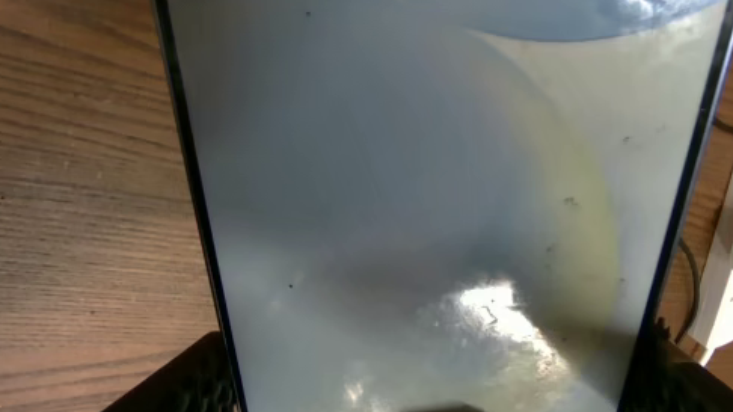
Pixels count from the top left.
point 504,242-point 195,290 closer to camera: point 504,242
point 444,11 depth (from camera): 66 millimeters
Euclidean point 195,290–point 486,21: 243 millimeters
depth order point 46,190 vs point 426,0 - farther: point 46,190
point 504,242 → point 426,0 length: 39 millimeters
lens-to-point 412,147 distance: 74 millimeters
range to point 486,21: 65 millimeters
